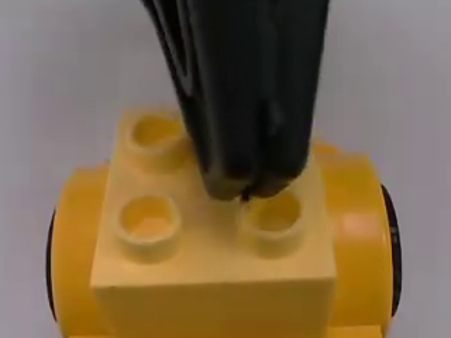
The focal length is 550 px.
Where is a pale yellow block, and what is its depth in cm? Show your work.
Pixel: (212, 309)
Opposite edges: (101, 223), (334, 263)
Size in the image = √((334 - 101)² + (263 - 223)²) = 236 px
Actual size ≈ 3.4 cm
Distance = focal length × actual size / size in the image = 550 × 3.4 / 236 = 7.9 cm
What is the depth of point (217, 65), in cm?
5.9
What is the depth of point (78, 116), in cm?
14.9
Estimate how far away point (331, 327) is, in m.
0.09
